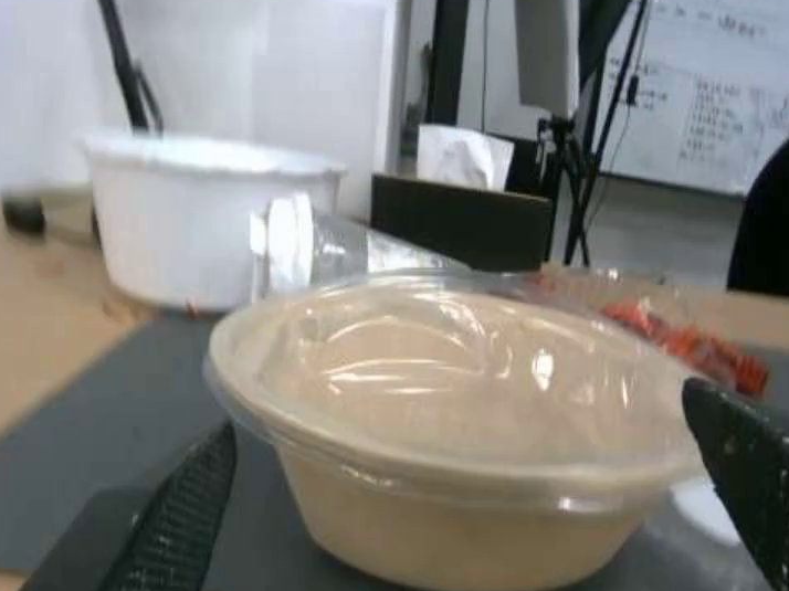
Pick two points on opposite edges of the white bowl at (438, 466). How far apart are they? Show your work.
Actual span ≈ 12.7 cm
Endpoints: (406, 583), (487, 295)
Span in the image = √((487 − 406)² + (583 − 295)²) = 299 px
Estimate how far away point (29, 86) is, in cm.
72.8
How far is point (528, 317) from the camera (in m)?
0.276
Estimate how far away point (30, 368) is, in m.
0.326
